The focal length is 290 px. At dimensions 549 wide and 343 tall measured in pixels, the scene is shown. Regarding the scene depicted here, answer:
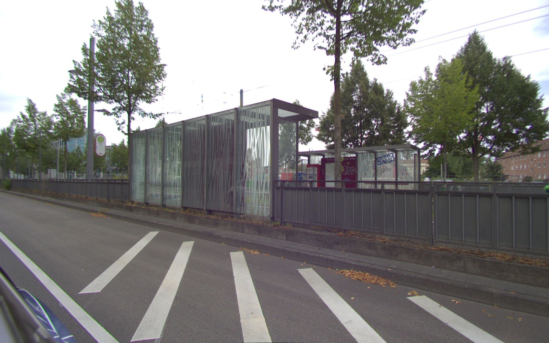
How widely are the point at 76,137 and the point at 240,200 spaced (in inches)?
653

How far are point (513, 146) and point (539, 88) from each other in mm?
4638

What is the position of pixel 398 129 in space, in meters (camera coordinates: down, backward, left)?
(-4.01, -28.74, -12.95)

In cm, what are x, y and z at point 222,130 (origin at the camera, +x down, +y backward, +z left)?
(-105, -771, 129)

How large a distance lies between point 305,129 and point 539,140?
18.1 m

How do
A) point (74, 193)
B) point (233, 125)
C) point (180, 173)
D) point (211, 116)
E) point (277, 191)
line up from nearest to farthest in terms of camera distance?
point (277, 191)
point (233, 125)
point (211, 116)
point (180, 173)
point (74, 193)

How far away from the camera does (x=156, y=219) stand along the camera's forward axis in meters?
8.79

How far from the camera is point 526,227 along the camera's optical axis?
11.4 ft

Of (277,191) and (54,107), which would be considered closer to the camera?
(277,191)

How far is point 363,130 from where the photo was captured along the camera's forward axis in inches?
1273

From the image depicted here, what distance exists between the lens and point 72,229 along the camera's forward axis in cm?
807

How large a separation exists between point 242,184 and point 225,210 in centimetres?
88

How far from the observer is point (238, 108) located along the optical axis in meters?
7.01

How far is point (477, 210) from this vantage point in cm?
382

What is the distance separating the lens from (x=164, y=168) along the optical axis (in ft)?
30.7

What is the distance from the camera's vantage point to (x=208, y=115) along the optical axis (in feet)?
25.6

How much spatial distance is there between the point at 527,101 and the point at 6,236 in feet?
92.9

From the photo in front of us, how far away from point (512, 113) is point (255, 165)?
24.4 meters

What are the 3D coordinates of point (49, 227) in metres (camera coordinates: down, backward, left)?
(1.64, -8.51, 6.59)

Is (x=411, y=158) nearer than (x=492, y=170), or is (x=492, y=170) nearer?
(x=411, y=158)

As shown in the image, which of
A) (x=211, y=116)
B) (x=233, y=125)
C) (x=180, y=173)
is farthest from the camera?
(x=180, y=173)

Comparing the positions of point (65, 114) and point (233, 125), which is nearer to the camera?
point (233, 125)

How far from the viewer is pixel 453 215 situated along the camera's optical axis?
4.00 m
